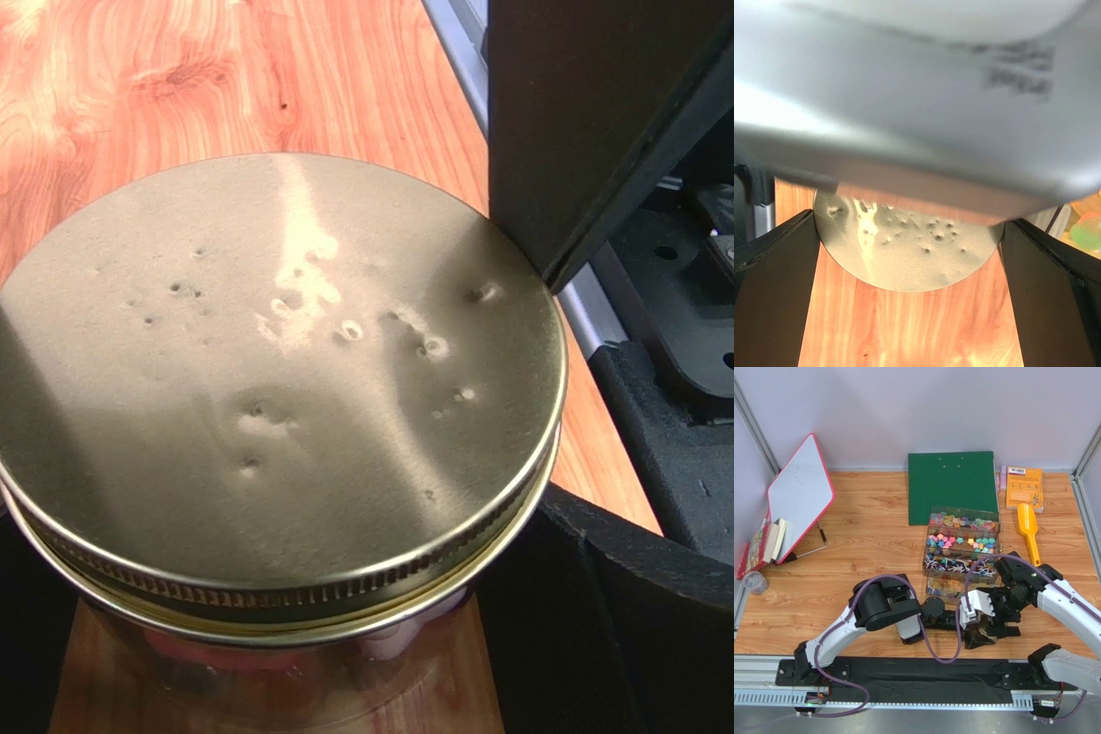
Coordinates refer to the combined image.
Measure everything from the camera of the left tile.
Work out how far the gripper fingertips are from the gold lid at x=271, y=413.
7.0 centimetres
